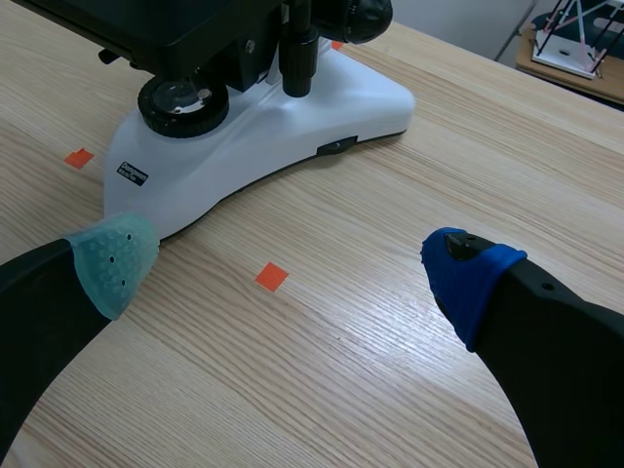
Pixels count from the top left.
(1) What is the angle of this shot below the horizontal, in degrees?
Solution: 60°
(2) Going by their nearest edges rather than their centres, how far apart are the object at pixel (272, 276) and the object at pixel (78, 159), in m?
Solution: 0.19 metres
